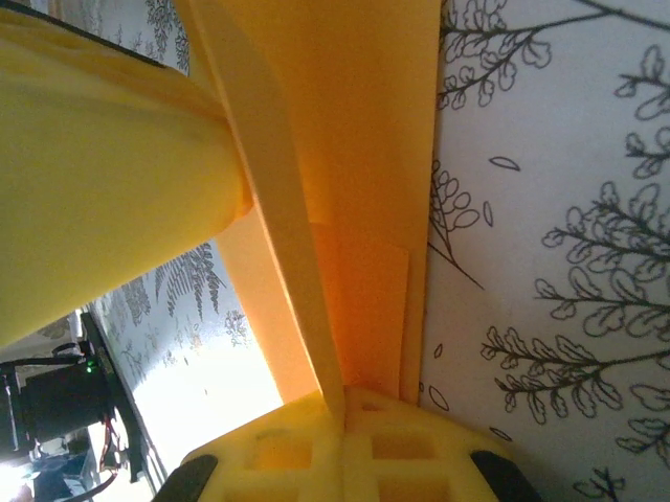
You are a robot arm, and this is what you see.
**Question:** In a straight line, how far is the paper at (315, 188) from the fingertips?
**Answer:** That's about 2.0 inches.

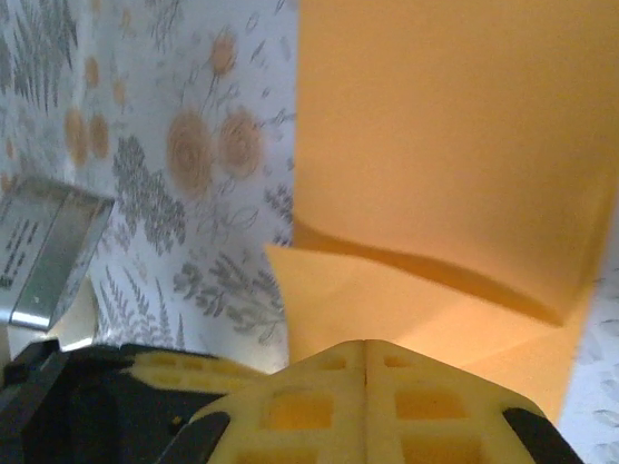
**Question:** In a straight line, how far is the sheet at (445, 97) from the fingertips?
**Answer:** That's about 2.8 inches.

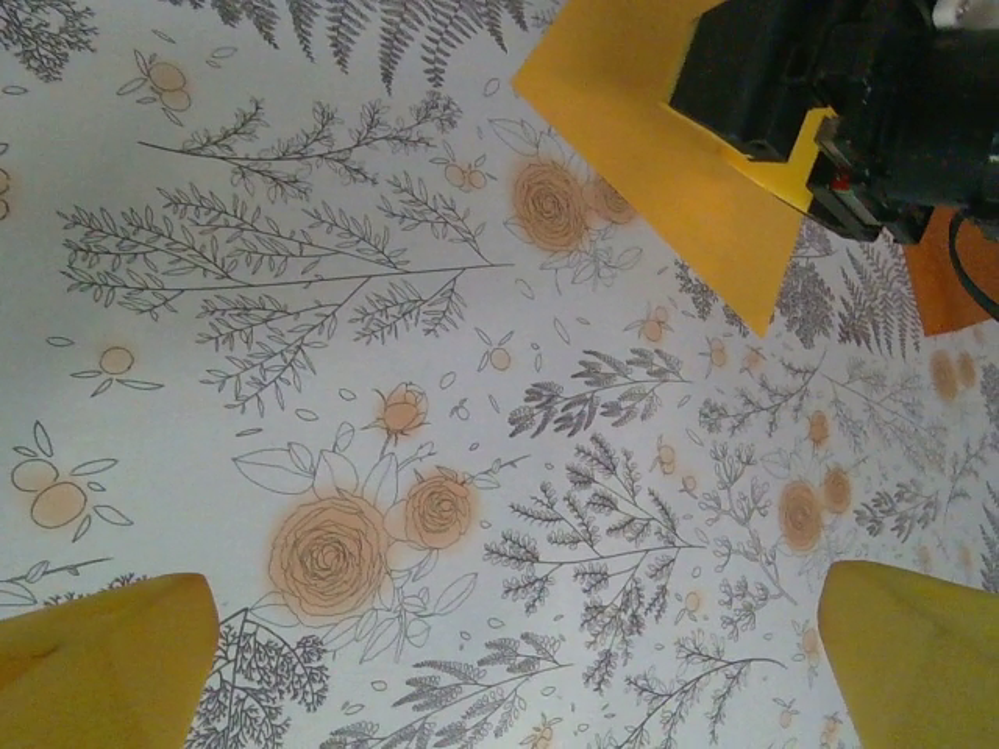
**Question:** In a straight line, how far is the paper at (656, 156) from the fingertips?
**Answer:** That's about 11.0 inches.

